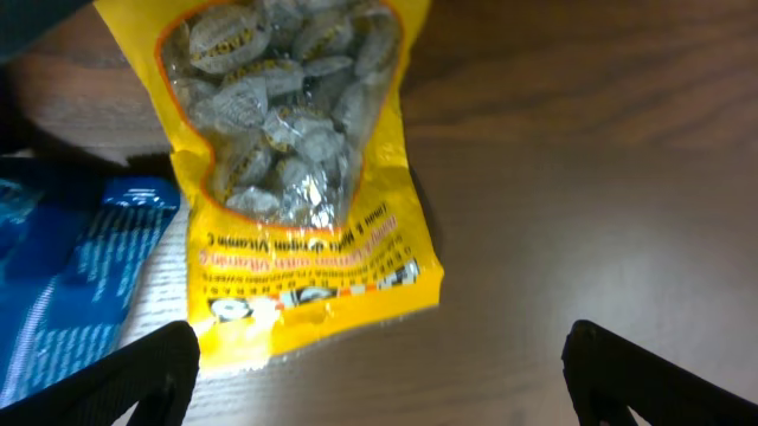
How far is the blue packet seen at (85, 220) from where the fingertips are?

The blue packet seen at (85, 220) is 10.9cm away.

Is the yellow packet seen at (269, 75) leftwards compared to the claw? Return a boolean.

true

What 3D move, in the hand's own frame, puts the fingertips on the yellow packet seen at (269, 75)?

Shift 3.4cm left, 6.0cm up and 5.7cm forward.

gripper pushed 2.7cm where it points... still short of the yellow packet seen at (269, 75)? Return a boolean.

true

